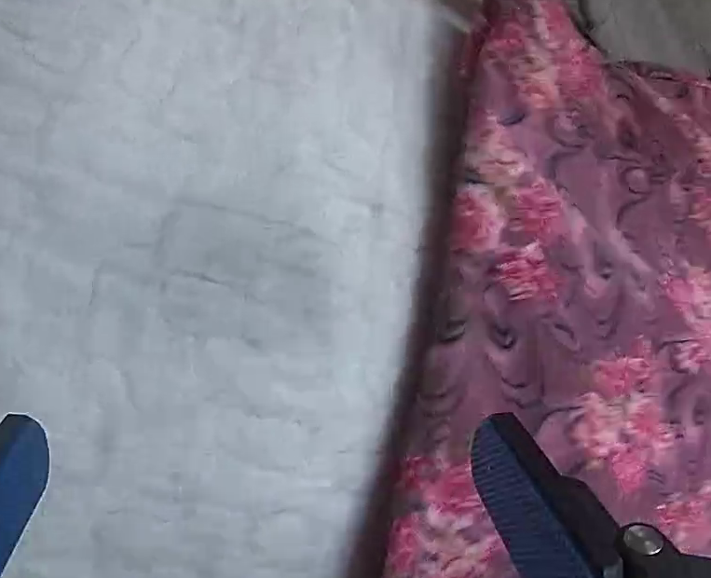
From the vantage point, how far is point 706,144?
0.239 metres

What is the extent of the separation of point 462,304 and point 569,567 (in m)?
0.101

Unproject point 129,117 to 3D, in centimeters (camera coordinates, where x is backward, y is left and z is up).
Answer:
(-13.1, 5.6, 4.3)

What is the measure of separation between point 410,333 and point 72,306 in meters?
0.093

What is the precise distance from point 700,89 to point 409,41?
0.163 m

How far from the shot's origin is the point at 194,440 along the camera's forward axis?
0.426ft

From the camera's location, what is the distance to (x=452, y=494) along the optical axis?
0.513 ft

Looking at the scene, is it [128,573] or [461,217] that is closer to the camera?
[128,573]

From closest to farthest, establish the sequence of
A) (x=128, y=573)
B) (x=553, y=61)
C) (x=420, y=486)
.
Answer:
(x=128, y=573) < (x=420, y=486) < (x=553, y=61)

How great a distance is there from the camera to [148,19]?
5.38 inches

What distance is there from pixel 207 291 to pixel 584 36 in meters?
0.190

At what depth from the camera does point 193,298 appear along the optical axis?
0.440ft

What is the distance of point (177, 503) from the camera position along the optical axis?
12.6 centimetres

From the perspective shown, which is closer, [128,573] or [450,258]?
[128,573]

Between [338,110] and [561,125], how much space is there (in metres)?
0.090

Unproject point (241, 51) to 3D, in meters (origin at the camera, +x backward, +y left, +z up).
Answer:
(-0.149, 0.031, 0.067)

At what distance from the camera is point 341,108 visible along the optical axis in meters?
0.163

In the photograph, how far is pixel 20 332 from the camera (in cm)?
11.3

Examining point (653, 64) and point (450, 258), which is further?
point (653, 64)

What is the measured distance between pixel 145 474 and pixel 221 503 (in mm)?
20

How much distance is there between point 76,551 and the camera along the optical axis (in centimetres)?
11.2

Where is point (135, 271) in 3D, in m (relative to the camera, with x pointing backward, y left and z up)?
(-0.128, 0.052, 0.004)

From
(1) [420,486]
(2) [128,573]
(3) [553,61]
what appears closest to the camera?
(2) [128,573]
